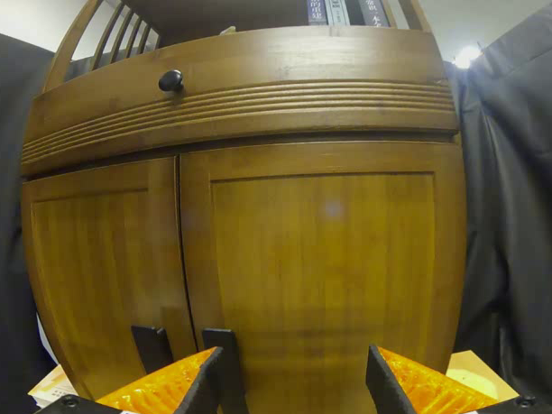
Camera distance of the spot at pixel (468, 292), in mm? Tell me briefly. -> Around 972 mm.
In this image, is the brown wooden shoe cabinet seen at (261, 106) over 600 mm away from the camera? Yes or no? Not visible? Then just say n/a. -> No
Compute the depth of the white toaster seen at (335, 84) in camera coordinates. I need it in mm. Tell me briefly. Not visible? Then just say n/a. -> n/a
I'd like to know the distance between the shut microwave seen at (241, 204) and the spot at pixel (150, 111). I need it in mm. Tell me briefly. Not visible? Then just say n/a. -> n/a
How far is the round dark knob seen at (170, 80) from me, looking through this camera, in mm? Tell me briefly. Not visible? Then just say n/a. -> I'd say 258 mm.
